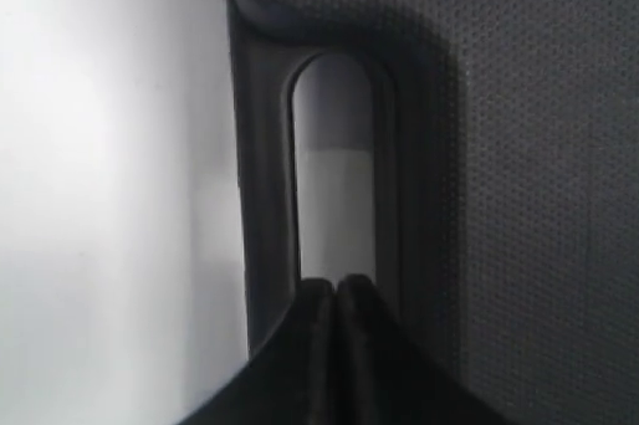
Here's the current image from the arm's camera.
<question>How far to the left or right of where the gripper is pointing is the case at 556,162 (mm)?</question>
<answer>Right 52 millimeters.</answer>
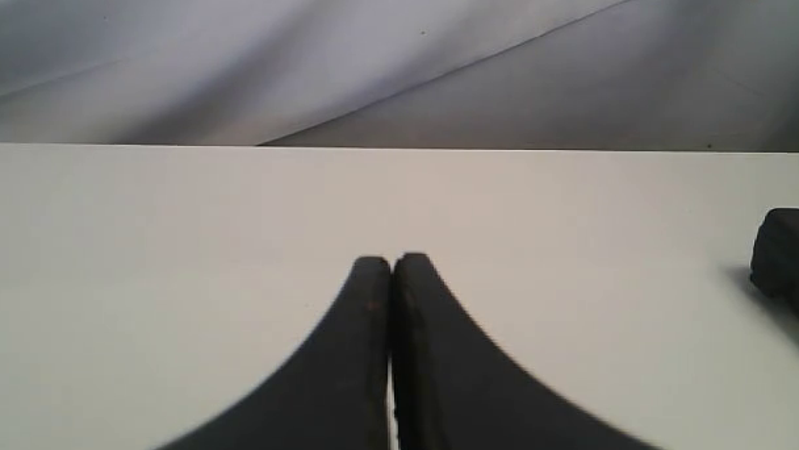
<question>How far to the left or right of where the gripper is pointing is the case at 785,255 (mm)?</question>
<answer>Right 278 millimeters.</answer>
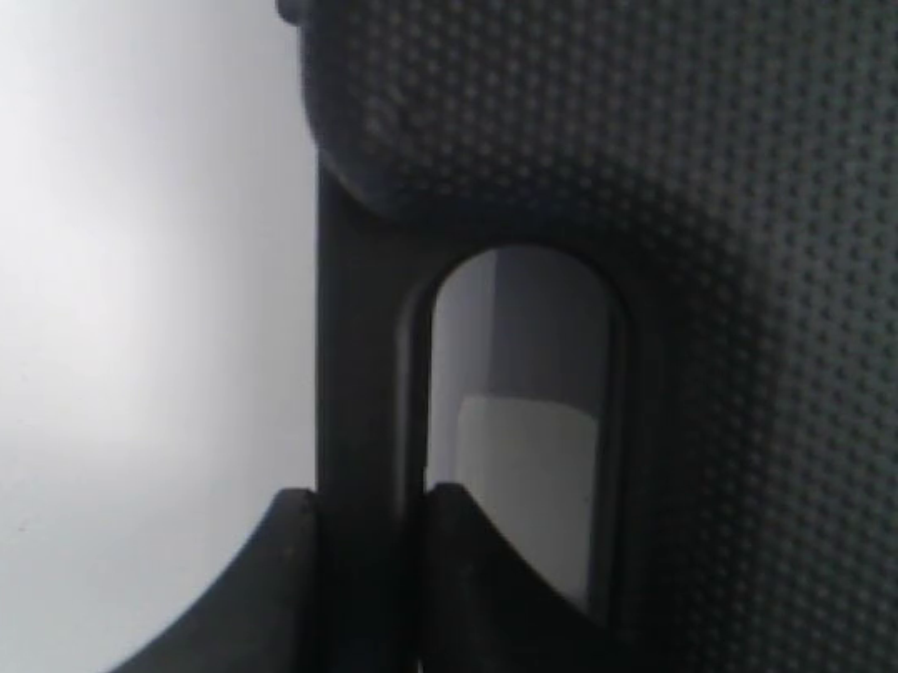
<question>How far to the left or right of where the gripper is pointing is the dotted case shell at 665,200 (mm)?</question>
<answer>Right 28 millimeters.</answer>
